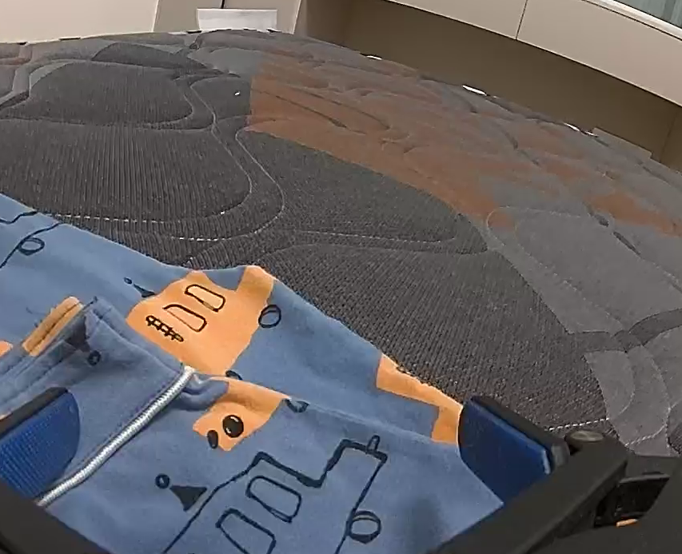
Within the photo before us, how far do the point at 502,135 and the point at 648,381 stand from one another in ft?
1.97

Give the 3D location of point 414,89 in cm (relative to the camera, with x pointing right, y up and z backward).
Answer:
(13.2, 32.3, -99.5)

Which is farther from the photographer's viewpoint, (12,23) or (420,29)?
(420,29)

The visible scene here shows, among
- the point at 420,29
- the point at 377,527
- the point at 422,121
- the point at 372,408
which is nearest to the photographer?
the point at 377,527

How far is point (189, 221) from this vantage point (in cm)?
32.6

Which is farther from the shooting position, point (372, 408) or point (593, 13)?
point (593, 13)

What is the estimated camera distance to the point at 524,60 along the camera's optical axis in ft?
6.23

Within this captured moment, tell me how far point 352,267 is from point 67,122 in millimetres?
262

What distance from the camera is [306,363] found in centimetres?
22.2

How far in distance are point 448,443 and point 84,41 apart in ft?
2.49

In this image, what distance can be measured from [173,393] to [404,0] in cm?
176.2

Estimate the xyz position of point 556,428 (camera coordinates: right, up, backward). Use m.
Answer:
(0.094, -0.065, -0.240)

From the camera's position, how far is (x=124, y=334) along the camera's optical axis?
0.561 feet

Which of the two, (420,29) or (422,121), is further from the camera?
(420,29)

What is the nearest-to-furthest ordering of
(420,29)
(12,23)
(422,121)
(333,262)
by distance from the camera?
(333,262)
(422,121)
(12,23)
(420,29)

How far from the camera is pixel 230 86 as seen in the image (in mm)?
636

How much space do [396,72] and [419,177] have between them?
2.248 ft

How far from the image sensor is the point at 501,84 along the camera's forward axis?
1.97 metres

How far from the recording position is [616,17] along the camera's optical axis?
1.49 metres

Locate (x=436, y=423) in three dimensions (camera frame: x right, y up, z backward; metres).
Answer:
(0.034, -0.051, -0.204)

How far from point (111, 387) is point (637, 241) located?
541 mm

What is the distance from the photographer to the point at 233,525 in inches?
5.70

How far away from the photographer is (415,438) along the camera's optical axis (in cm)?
19.3
